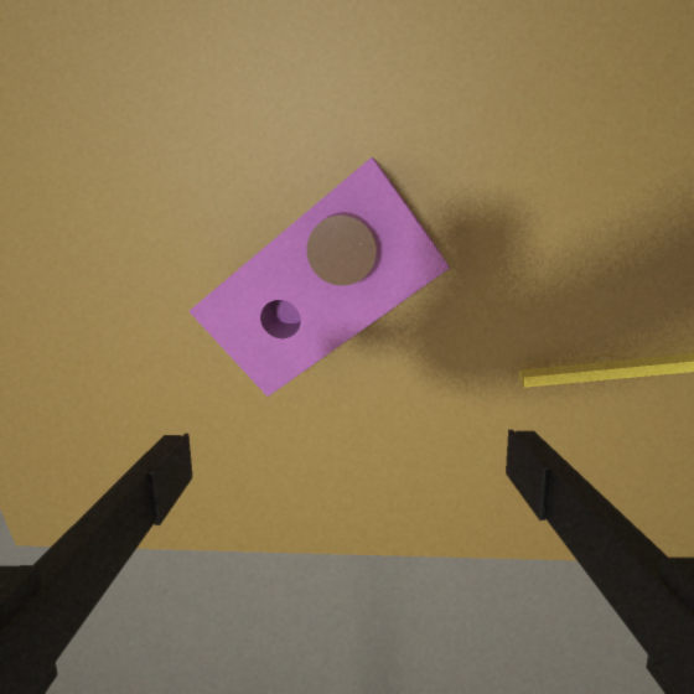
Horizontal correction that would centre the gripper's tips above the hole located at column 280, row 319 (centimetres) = 5.5
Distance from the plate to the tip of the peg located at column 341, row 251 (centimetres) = 1.9
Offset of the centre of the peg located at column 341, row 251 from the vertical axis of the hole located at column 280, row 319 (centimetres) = 6.0
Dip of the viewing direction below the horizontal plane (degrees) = 67
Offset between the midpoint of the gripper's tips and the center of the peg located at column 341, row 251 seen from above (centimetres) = 3.6
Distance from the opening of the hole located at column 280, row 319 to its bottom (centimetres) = 2.9
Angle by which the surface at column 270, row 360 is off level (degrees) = 0
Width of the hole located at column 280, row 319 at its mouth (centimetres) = 2.5
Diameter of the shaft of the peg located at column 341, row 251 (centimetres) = 3.7
